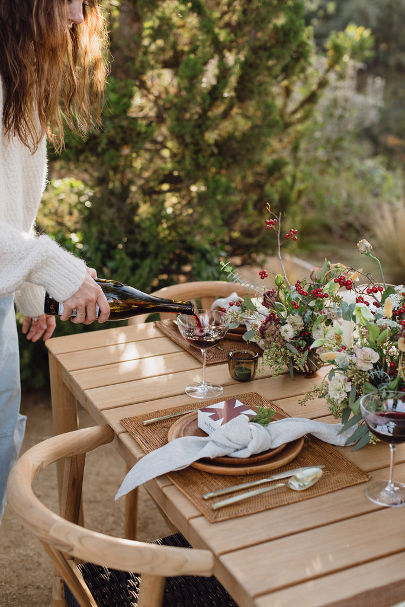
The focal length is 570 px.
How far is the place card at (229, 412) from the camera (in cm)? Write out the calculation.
Edges: (200, 428), (251, 406)
True span across the line of sight ≈ 12.1 cm
Apparent span = sqrt((251 - 200)^2 + (428 - 406)^2) = 56 px
Distance = focal length * true span / apparent span = 570 * 12.1 / 56 = 123.2 cm
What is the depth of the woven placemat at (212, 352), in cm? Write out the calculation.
Edges: (155, 325), (262, 355)
True span across the line of sight ≈ 34.6 cm
Apparent span = sqrt((262 - 155)^2 + (355 - 325)^2) = 111 px
Distance = focal length * true span / apparent span = 570 * 34.6 / 111 = 177.7 cm
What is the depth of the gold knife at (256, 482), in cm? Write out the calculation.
Edges: (203, 496), (322, 465)
True span across the line of sight ≈ 23.4 cm
Apparent span = sqrt((322 - 203)^2 + (496 - 465)^2) = 123 px
Distance = focal length * true span / apparent span = 570 * 23.4 / 123 = 108.4 cm
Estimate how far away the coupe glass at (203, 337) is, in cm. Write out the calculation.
Edges: (204, 310), (195, 397)
True span across the line of sight ≈ 23.2 cm
Apparent span = sqrt((204 - 195)^2 + (397 - 310)^2) = 87 px
Distance = focal length * true span / apparent span = 570 * 23.2 / 87 = 152.0 cm
